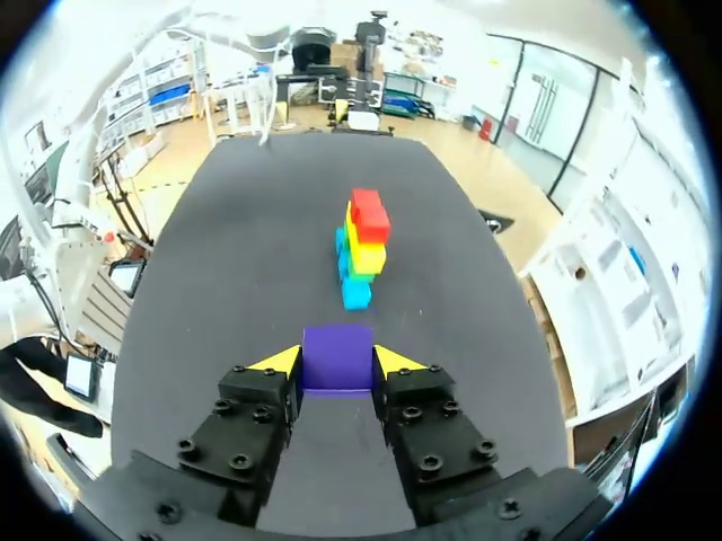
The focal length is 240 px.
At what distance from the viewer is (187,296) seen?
288 millimetres

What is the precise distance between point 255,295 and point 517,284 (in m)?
0.44

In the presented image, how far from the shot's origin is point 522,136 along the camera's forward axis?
2702mm

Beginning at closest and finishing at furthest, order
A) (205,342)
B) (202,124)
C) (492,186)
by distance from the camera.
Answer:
(205,342)
(492,186)
(202,124)

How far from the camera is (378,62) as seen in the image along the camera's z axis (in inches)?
97.61

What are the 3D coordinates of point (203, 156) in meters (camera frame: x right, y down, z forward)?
(-1.472, -1.101, 1.955)

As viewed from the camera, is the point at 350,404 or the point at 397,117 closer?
the point at 350,404

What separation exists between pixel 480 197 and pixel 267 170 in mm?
2049

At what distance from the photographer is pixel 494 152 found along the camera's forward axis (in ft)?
9.46

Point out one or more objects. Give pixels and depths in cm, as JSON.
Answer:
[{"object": "purple cube", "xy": [336, 356], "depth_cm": 9.8}]

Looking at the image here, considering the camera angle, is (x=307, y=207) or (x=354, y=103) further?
(x=354, y=103)

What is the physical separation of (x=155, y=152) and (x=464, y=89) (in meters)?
5.05

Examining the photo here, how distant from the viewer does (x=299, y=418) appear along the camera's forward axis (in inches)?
8.43

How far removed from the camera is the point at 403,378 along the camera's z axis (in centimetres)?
7.8

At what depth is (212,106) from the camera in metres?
2.76

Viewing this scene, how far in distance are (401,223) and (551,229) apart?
2.47 m

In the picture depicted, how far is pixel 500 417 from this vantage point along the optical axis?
21.5 centimetres

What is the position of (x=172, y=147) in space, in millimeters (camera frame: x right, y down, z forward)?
(-2218, -1474, 2156)
